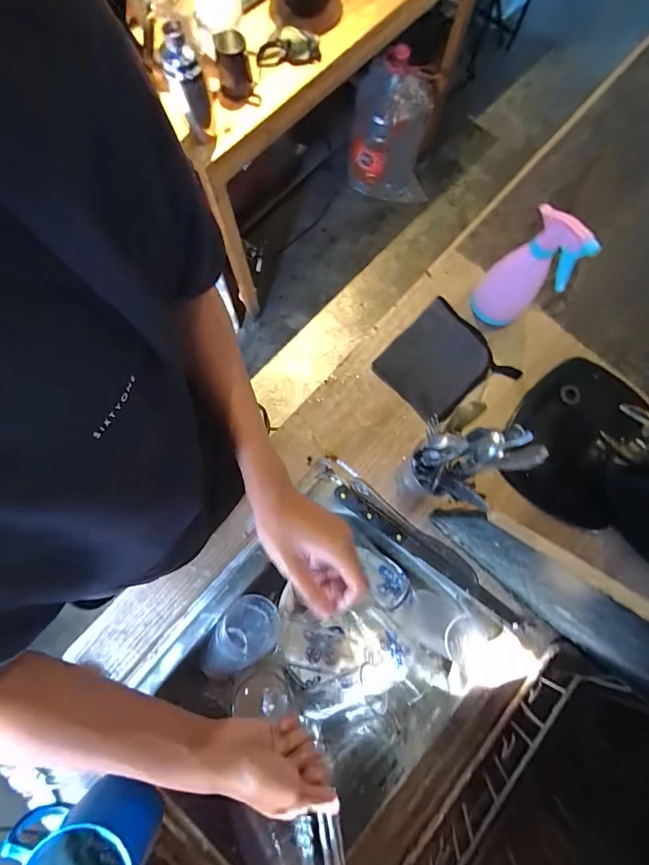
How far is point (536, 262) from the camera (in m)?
0.504
